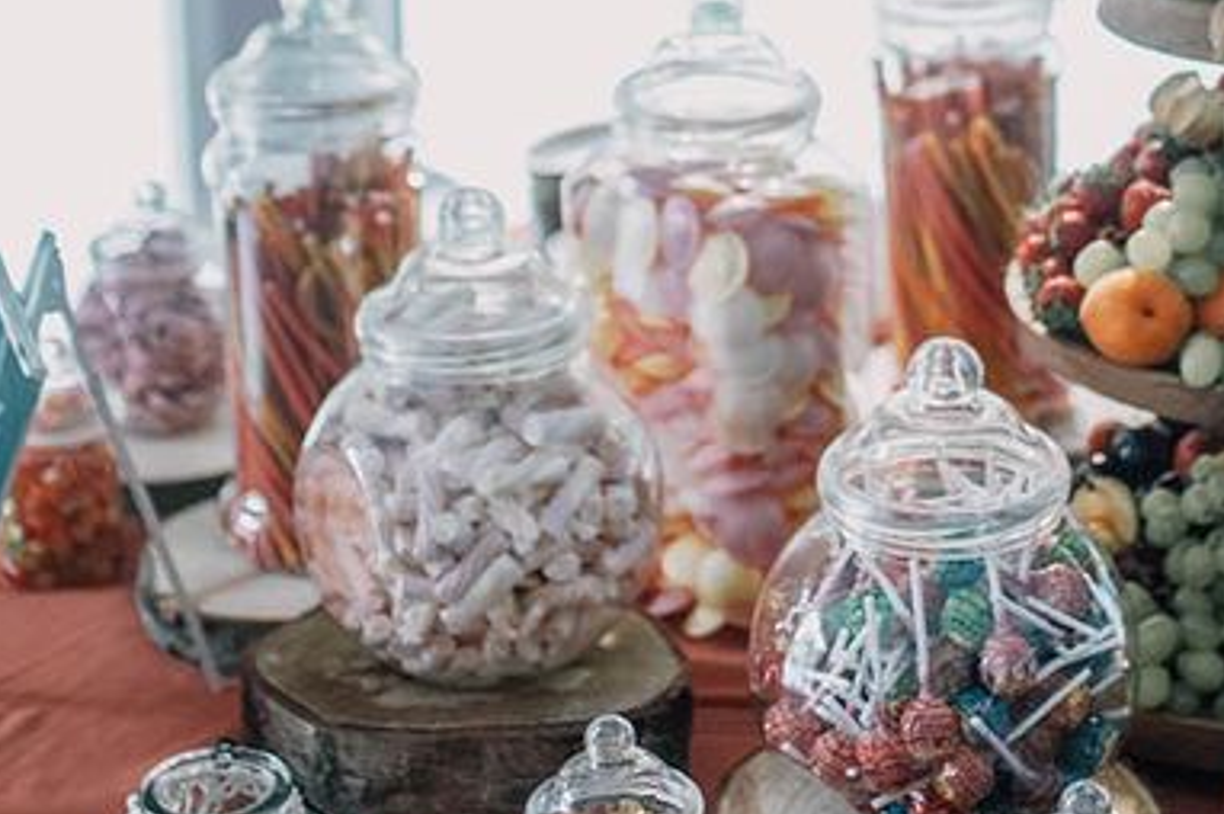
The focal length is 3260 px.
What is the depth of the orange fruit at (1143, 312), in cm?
199.8
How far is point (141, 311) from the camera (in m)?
2.510
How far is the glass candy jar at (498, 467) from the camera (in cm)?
198.4
